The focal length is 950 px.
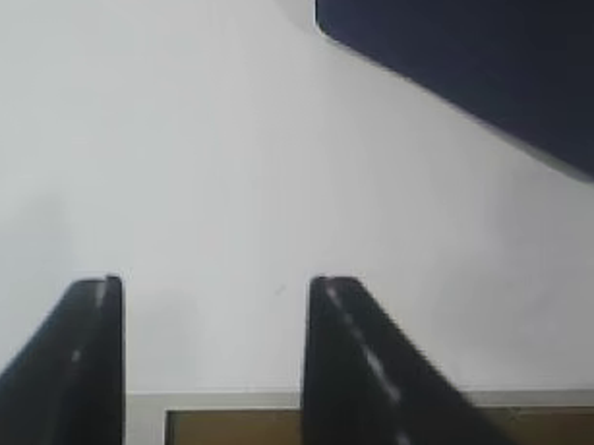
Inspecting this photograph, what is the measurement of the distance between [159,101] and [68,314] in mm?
259

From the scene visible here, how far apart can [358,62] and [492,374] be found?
0.13 metres

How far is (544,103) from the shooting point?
31.3 cm

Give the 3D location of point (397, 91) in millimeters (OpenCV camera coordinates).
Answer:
(38, -49, 359)

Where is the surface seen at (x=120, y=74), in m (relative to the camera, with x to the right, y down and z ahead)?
(-0.068, -0.057, 0.362)

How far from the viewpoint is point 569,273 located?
0.32 metres

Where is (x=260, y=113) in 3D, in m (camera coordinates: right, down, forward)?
(-0.013, -0.040, 0.354)

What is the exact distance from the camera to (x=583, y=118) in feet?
1.01

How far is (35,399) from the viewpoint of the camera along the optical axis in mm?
88

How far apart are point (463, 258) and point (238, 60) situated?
0.372 ft

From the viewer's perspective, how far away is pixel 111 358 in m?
0.11

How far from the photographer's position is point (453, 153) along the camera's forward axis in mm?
346

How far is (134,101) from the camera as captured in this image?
356 millimetres

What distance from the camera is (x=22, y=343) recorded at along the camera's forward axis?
1.013ft

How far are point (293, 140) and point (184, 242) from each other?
0.185 feet

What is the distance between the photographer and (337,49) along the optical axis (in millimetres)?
369

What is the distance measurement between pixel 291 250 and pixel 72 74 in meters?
0.11

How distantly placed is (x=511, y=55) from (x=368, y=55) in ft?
0.20
